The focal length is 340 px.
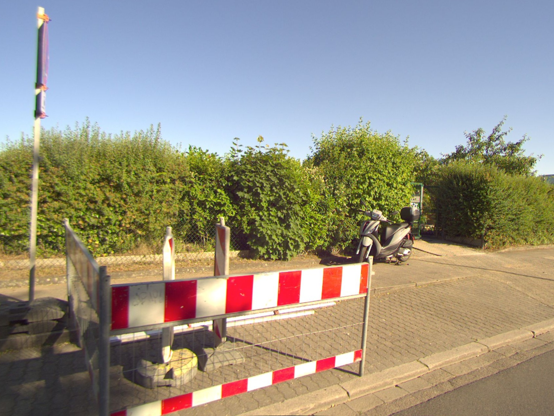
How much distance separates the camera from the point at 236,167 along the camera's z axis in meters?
6.74

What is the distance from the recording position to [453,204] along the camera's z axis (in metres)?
11.3

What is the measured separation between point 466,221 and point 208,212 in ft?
28.8

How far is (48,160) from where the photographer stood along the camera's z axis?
5.23 m

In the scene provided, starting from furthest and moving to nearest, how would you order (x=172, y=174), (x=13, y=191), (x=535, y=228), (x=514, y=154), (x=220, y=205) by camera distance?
1. (x=514, y=154)
2. (x=535, y=228)
3. (x=220, y=205)
4. (x=172, y=174)
5. (x=13, y=191)

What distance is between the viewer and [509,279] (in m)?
6.49

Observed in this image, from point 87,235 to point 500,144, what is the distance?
15.4 meters

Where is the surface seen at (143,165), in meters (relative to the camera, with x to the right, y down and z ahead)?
(-2.27, -0.69, 5.91)

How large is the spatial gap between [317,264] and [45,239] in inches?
201

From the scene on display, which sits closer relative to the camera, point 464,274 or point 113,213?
point 113,213

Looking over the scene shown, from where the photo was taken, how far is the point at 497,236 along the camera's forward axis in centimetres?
1094

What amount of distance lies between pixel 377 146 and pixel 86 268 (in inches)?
258

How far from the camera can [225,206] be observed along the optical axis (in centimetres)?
662

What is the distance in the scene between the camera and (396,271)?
6.51 m

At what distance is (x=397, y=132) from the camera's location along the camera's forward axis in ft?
27.9

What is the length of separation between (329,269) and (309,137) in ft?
11.4

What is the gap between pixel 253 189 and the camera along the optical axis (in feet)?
22.0

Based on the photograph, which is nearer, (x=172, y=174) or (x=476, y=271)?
(x=172, y=174)

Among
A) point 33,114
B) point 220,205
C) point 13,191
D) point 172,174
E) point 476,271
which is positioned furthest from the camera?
point 476,271

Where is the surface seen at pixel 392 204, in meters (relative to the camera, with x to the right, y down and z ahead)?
(2.83, -0.09, 8.24)

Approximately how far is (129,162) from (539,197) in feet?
43.4

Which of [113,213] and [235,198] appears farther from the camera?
[235,198]

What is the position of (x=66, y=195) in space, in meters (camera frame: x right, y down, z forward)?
(-3.21, -0.18, 5.37)
